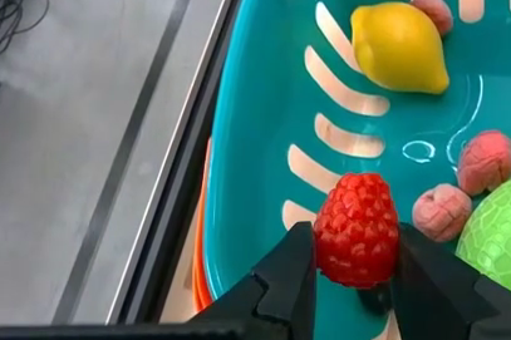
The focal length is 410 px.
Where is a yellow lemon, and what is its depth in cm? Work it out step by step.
Location: (398, 45)
Edges: (392, 1), (404, 92)
Apparent size = √((404 − 392)² + (92 − 1)²) = 92 px
True size ≈ 4.6 cm
Distance = focal length × true size / apparent size = 410 × 4.6 / 92 = 20.5 cm
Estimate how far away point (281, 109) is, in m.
0.17
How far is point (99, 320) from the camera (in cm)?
135.1
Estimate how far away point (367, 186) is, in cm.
10.1
